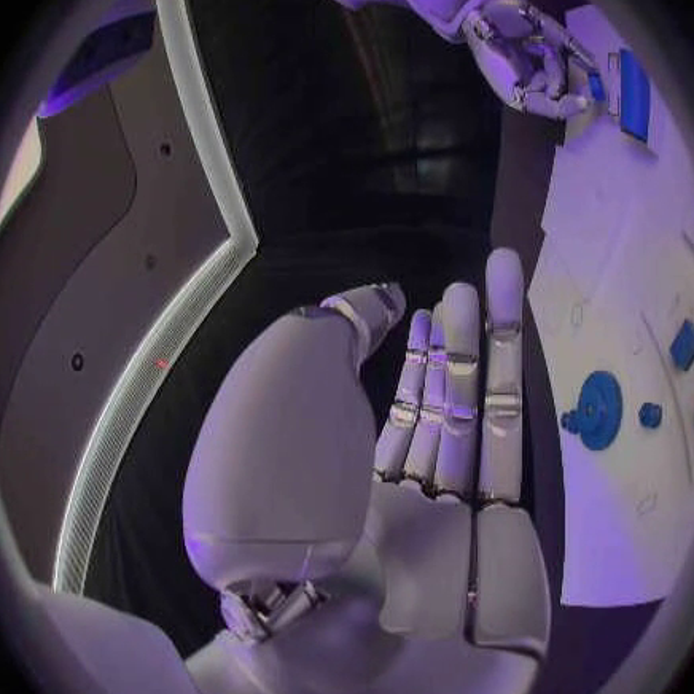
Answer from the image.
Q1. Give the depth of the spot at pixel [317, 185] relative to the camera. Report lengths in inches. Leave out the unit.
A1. 40.1

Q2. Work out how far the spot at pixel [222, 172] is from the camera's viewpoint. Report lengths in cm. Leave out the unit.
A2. 119.7

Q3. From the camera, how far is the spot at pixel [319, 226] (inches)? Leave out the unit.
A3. 46.9

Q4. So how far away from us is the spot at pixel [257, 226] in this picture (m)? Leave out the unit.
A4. 1.480

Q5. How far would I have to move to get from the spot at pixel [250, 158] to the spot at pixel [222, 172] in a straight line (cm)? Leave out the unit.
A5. 28.2

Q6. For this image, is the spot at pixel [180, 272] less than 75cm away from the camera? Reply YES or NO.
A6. NO.

